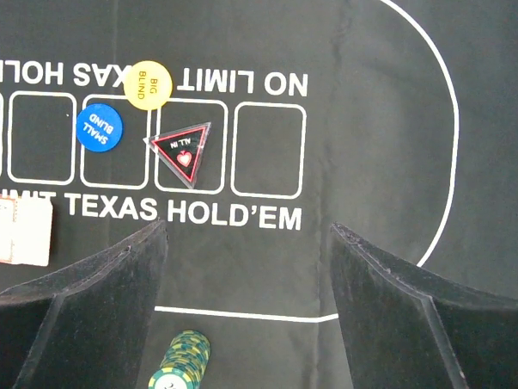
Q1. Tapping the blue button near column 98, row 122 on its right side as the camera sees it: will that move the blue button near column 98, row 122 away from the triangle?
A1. yes

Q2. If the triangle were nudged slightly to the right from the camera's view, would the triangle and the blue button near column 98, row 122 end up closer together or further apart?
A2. further apart

